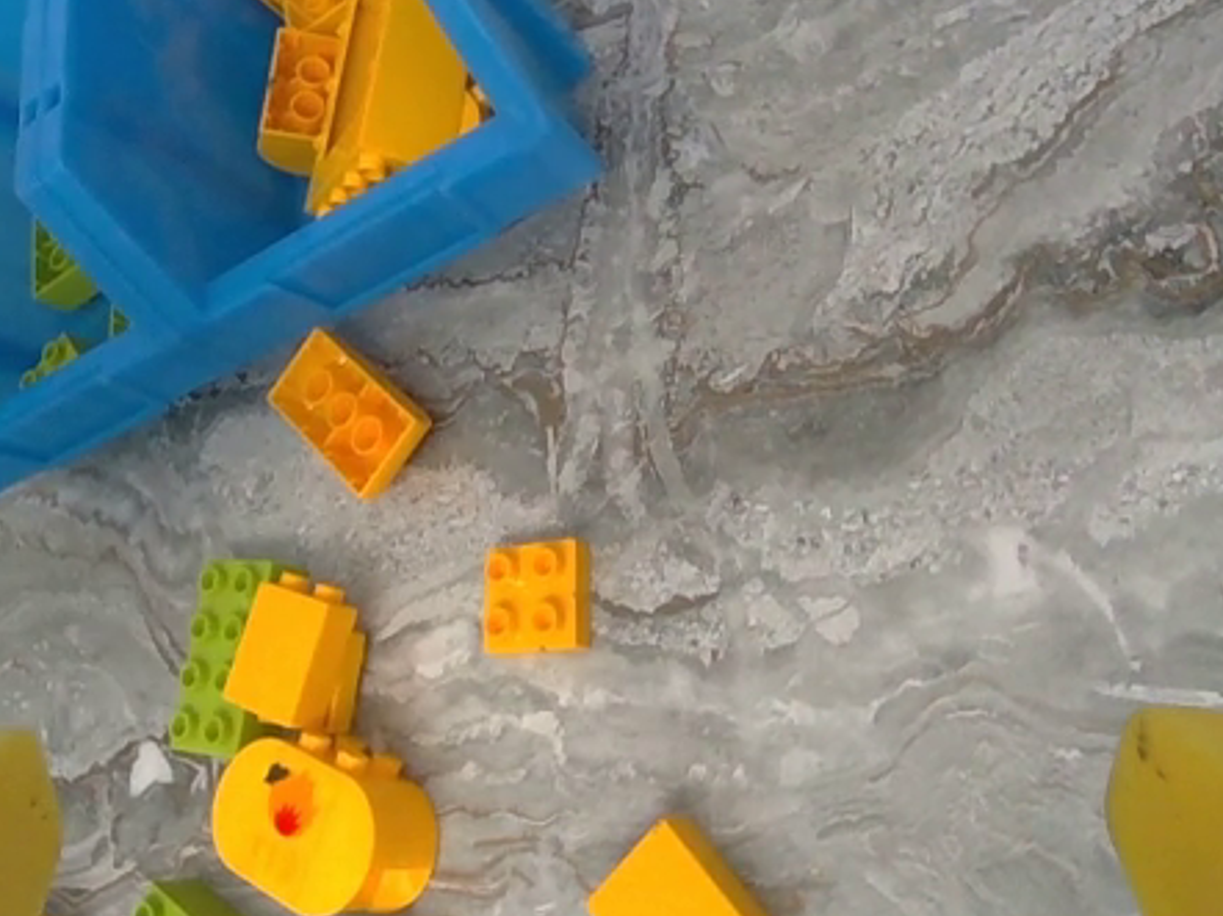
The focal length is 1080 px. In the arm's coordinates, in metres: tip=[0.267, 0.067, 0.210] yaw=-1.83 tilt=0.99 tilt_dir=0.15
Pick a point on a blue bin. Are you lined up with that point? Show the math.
Blue bin: at (48, 53)
Going straight down, the gripper lands at: (1026, 816)
Offset right in the picture ≈ -0.247 m
Offset up in the picture ≈ 0.244 m
Picture right, in the arm's axes = (cos(yaw), sin(yaw)) = (cos(-1.83), sin(-1.83)) = (-0.256, -0.967)
Picture up, in the arm's axes = (-sin(yaw), cos(yaw)) = (0.967, -0.256)
Move = offset right × picture right + offset up × picture up = -0.247 × (-0.256, -0.967) + 0.244 × (0.967, -0.256) = (0.299, 0.176) m
New position = tip + move = (0.267, 0.067) + (0.299, 0.176) = (0.566, 0.243) m
Length of the move = √(0.299² + 0.176²) = 0.347 m
Lined up (within 0.02 m)? 0.347 ≥ 0.02, so no
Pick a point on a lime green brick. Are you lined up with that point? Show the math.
Lime green brick: at (53, 283)
Going straight down, the gripper lands at: (1026, 816)
Offset right in the picture ≈ -0.356 m
Offset up in the picture ≈ 0.227 m
Picture right, in the arm's axes = (cos(yaw), sin(yaw)) = (cos(-1.83), sin(-1.83)) = (-0.256, -0.967)
Picture up, in the arm's axes = (-sin(yaw), cos(yaw)) = (0.967, -0.256)
Move = offset right × picture right + offset up × picture up = -0.356 × (-0.256, -0.967) + 0.227 × (0.967, -0.256) = (0.311, 0.286) m
New position = tip + move = (0.267, 0.067) + (0.311, 0.286) = (0.578, 0.353) m
Length of the move = √(0.311² + 0.286²) = 0.423 m
Lined up (within 0.02 m)? 0.423 ≥ 0.02, so no
